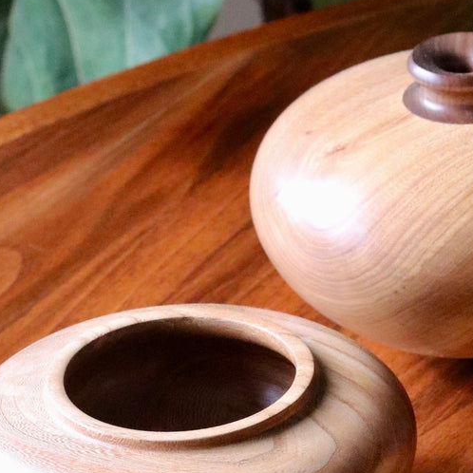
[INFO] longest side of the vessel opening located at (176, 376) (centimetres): 8
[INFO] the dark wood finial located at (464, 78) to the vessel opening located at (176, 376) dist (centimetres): 15
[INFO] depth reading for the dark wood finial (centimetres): 79
